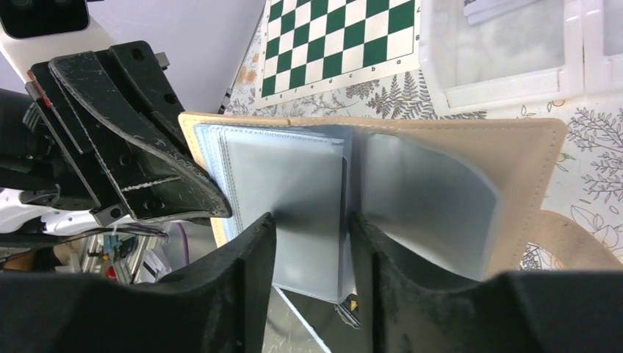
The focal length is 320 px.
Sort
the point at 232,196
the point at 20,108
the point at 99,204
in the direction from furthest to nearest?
the point at 20,108
the point at 99,204
the point at 232,196

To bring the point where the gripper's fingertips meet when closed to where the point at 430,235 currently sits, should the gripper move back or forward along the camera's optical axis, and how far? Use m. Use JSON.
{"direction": "back", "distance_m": 0.020}

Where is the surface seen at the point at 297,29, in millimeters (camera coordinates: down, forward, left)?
(-260, 546, 30)

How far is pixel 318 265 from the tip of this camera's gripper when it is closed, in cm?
2.3

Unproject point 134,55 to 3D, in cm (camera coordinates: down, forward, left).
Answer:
(-7.5, 18.9, 10.8)

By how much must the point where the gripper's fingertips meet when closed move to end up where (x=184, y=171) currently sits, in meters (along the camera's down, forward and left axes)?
(-0.023, 0.010, 0.065)

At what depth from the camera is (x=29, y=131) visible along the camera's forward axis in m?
0.224

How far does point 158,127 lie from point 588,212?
0.335 m

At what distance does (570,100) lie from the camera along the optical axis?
283mm

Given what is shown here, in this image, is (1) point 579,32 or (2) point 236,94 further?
(2) point 236,94

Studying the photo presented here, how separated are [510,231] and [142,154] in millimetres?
189

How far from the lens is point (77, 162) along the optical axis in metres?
0.185

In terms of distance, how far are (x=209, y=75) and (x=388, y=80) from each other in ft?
1.507

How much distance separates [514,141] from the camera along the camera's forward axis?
0.354 ft

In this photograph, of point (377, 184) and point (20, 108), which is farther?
point (20, 108)

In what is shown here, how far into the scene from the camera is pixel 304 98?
512mm

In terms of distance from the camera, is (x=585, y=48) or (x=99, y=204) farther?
(x=585, y=48)

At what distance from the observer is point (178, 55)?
65.1 centimetres

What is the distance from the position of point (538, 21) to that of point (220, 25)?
0.584 meters

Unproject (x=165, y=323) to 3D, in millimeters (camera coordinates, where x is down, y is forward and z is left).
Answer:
(21, 46, 22)

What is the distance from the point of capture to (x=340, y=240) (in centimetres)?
13.8

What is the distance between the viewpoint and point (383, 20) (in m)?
0.429

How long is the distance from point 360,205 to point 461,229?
0.041 metres

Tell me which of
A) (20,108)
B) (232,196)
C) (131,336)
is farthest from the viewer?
(20,108)

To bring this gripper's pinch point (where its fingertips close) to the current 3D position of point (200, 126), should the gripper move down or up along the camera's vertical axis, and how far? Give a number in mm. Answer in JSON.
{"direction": "up", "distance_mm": 42}

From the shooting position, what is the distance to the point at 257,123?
13.0cm

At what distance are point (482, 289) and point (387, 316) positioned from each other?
0.036m
